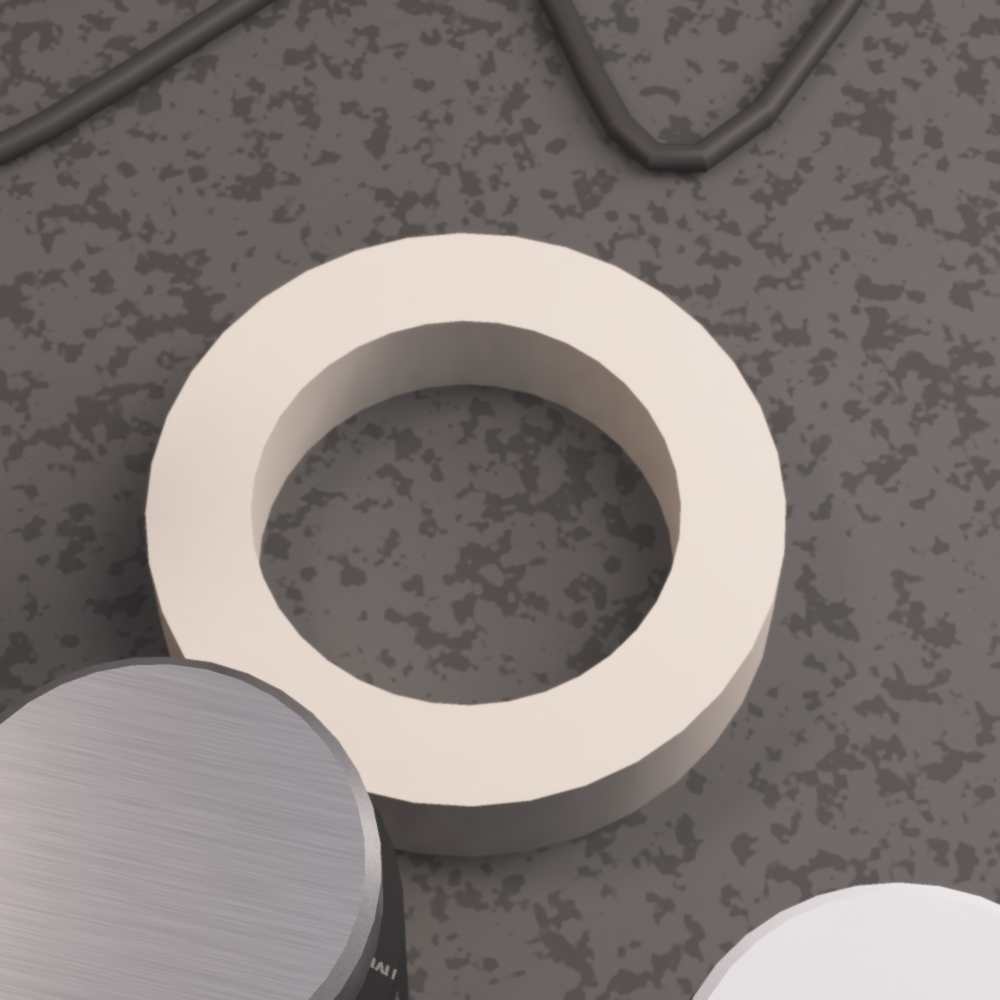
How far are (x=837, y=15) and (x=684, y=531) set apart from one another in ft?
0.422

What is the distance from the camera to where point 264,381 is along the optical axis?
0.607m

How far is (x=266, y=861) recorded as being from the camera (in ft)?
1.424

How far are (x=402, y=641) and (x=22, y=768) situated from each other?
17.6cm

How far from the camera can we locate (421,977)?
1.907 ft

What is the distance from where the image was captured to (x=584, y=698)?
22.79 inches

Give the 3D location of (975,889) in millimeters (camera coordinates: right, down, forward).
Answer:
(83, 68, 589)

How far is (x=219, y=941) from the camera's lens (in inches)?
16.90

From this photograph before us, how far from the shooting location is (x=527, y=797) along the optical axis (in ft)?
1.872

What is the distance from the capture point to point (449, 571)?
2.022 ft

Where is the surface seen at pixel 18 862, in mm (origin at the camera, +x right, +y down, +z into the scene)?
(-62, 47, 434)

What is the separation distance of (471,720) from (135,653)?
0.227 ft

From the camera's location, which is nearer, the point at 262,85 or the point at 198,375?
the point at 198,375

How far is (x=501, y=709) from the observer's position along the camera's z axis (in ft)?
1.896

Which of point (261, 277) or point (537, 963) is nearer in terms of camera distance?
point (537, 963)

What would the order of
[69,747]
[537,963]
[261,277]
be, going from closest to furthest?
[69,747]
[537,963]
[261,277]

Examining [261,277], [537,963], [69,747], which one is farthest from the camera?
[261,277]

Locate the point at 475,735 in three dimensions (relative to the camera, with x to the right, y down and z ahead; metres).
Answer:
(-0.004, 0.040, 0.576)

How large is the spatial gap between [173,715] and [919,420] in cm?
22.8

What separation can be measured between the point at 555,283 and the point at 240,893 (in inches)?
8.24

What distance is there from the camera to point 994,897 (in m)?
0.589

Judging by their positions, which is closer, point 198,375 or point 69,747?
point 69,747

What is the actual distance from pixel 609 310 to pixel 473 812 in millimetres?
100
